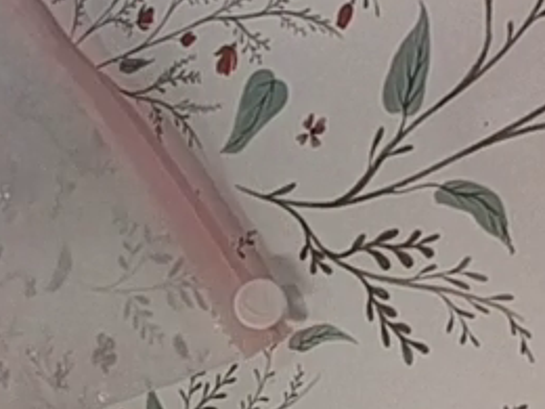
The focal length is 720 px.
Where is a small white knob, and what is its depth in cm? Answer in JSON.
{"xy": [258, 300], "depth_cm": 22.1}
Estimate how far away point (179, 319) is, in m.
0.259
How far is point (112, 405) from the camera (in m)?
0.285
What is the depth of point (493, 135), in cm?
17.4
